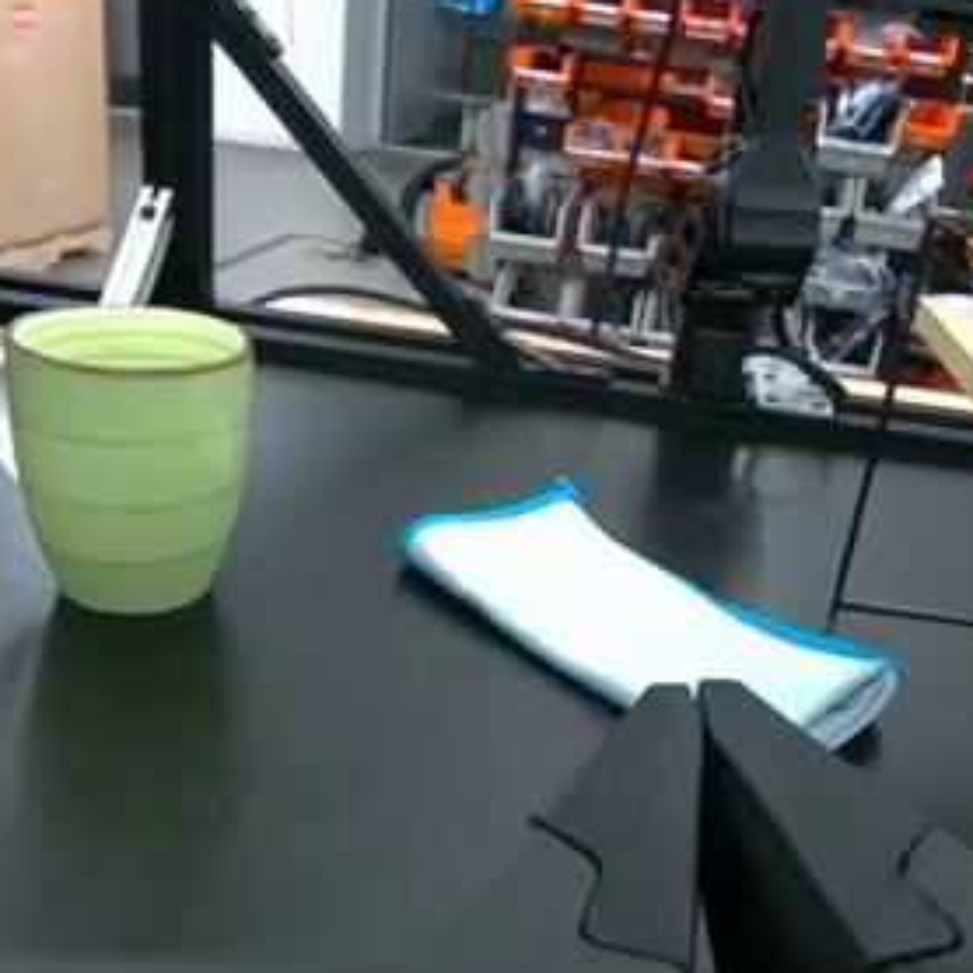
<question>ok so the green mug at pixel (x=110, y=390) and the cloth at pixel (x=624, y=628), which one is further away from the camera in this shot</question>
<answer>The cloth</answer>
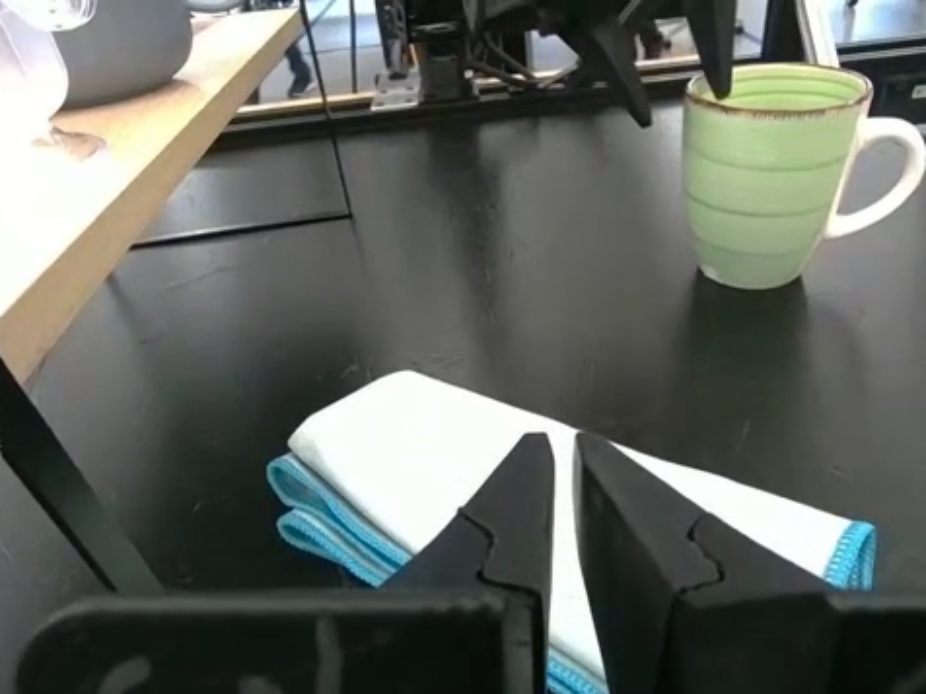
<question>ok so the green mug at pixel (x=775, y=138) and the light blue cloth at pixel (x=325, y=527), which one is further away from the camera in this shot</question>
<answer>The green mug</answer>
